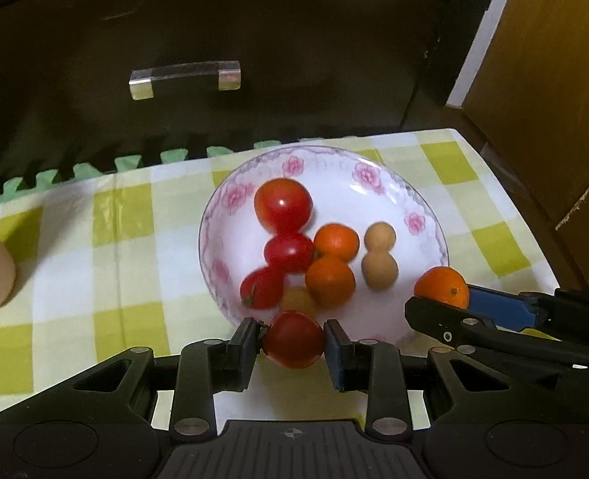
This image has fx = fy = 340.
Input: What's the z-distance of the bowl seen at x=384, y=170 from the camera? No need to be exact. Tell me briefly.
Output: Approximately 28 centimeters.
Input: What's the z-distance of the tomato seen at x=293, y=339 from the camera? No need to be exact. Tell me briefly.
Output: Approximately 14 centimeters.
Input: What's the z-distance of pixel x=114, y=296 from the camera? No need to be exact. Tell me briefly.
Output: Approximately 22 centimeters.
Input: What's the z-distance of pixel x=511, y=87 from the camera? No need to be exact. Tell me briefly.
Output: Approximately 65 centimeters.
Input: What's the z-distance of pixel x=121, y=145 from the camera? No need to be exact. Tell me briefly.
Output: Approximately 28 centimeters.
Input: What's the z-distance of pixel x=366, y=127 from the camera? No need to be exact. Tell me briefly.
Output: Approximately 34 centimeters.
